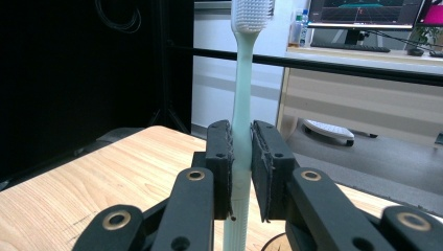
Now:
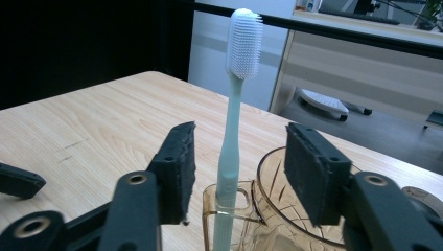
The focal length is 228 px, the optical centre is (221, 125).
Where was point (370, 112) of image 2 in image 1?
[376, 136]
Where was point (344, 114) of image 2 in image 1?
[350, 139]
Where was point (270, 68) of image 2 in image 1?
[270, 101]
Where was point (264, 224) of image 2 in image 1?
out of view
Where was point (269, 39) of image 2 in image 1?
[266, 74]
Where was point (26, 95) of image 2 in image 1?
[37, 148]
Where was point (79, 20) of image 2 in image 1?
[87, 74]
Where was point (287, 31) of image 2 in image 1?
[283, 67]
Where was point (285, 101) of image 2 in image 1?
[289, 131]
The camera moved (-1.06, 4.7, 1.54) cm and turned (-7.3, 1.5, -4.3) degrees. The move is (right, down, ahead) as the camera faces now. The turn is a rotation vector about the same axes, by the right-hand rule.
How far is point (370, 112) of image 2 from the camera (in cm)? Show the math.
Same point in image 1: (376, 136)
Lens distortion: small
Corrected for the turn = (376, 136) rotated by (7.3, -1.5, 4.3) degrees = (367, 118)
Disparity in y = 118 − 112 = 6 px, too small to triangulate
Depth ≈ 213.1 cm
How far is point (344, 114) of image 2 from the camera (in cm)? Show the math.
Same point in image 1: (350, 139)
Lens distortion: small
Corrected for the turn = (350, 139) rotated by (7.3, -1.5, 4.3) degrees = (342, 119)
Disparity in y = 119 − 114 = 5 px, too small to triangulate
Depth ≈ 188.3 cm
